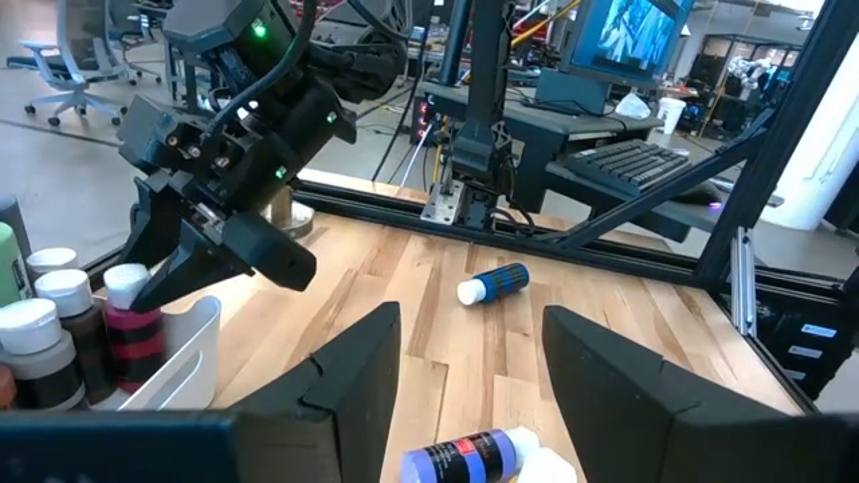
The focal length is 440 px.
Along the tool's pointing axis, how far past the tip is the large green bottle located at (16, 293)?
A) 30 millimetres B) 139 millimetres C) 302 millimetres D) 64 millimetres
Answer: B)
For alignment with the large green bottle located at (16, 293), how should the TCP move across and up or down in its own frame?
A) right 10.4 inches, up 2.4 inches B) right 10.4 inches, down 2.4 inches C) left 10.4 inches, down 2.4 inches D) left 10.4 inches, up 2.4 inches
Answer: C)
